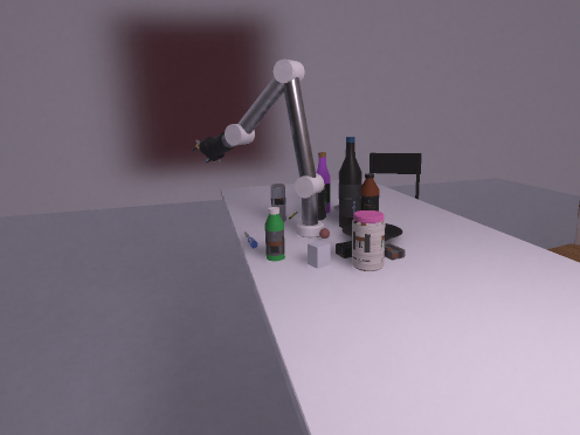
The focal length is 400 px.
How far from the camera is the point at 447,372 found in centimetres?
63.1

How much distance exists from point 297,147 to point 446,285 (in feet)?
1.916

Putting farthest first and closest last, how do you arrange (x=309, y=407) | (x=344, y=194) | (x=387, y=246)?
(x=344, y=194) → (x=387, y=246) → (x=309, y=407)

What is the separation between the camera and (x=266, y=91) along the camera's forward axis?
4.023 ft

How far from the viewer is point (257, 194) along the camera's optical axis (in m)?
1.939

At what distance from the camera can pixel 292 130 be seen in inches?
48.56

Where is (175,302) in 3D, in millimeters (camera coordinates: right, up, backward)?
(-768, -569, -2736)

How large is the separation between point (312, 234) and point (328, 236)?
50mm

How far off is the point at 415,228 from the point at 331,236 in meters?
0.290

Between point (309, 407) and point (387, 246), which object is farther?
point (387, 246)

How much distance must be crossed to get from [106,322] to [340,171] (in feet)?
6.300

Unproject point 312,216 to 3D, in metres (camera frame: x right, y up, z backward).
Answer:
(0.072, 0.003, -1.280)

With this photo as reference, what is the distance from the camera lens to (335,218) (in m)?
1.496

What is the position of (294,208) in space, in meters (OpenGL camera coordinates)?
(0.017, 0.037, -1.651)

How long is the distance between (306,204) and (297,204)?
0.459 metres

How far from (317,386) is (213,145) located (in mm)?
950

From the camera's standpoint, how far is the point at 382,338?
725 millimetres

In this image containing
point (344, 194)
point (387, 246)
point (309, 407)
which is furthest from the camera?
point (344, 194)

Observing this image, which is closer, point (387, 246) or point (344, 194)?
point (387, 246)

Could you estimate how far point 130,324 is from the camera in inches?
97.17

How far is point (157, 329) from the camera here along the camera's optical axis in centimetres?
240.8

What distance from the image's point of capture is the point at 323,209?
1.460 metres
